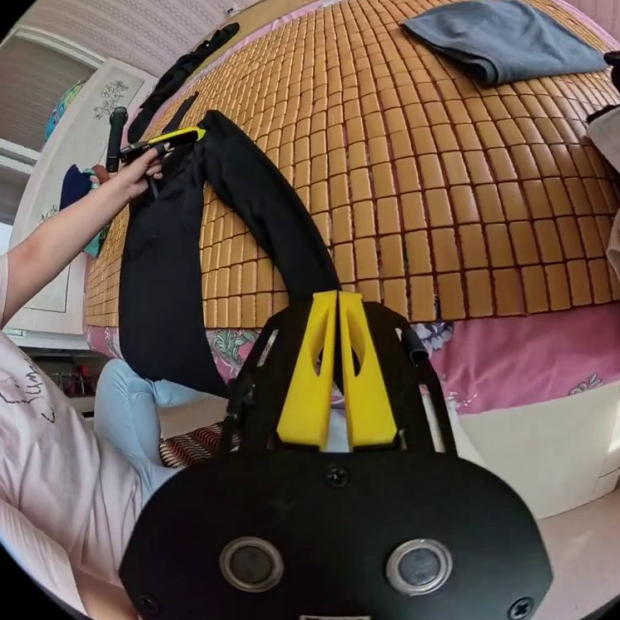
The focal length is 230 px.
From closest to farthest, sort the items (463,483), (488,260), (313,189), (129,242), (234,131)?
(463,483), (488,260), (313,189), (234,131), (129,242)

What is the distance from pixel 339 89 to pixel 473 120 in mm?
196

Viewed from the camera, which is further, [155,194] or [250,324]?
[155,194]

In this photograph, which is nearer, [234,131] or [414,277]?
[414,277]

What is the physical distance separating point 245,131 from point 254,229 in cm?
21.9

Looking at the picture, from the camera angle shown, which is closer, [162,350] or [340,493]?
[340,493]

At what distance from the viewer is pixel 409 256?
0.641ft

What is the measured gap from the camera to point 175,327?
0.370 meters

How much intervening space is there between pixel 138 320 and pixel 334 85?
1.934 feet

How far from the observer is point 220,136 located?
0.342 meters

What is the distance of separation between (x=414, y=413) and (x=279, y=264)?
0.215m

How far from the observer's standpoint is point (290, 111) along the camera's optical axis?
0.280m

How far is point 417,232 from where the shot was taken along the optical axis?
7.51 inches

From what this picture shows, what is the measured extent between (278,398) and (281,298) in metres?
0.195

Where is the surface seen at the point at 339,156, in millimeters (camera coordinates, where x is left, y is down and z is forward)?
(-31, -176, 232)

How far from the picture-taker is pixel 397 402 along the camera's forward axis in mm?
66

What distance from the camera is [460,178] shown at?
0.550 feet

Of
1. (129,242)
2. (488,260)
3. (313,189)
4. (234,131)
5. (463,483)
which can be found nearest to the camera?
(463,483)

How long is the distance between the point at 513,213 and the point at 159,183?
1.985ft

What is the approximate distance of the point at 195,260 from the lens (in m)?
0.342

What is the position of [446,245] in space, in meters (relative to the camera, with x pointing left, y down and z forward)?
(-0.120, -0.057, 0.178)

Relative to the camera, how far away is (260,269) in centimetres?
27.6

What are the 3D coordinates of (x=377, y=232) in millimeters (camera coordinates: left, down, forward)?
(-65, -75, 213)
